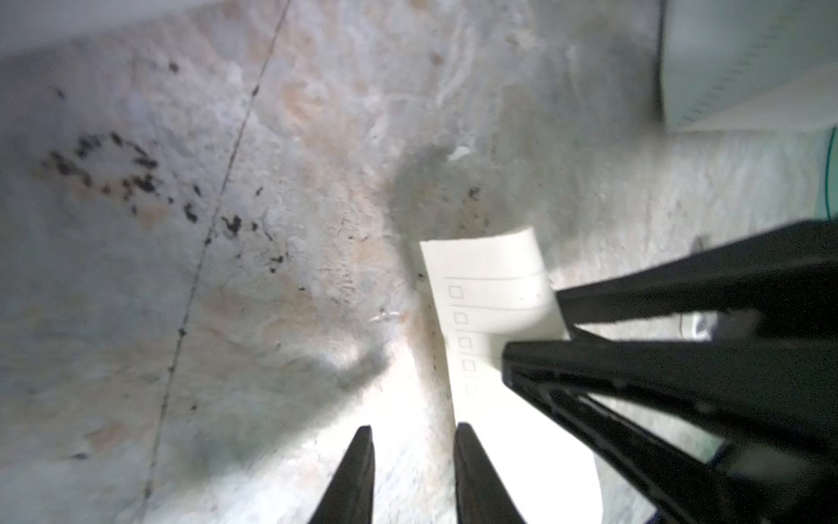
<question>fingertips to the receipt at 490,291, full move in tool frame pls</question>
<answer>2.6 centimeters right / 3.6 centimeters up / 2.3 centimeters forward</answer>
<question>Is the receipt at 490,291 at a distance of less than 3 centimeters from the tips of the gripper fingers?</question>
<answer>no</answer>
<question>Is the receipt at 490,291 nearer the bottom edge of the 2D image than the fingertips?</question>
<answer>no</answer>
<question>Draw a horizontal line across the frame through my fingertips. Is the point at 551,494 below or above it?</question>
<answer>below</answer>
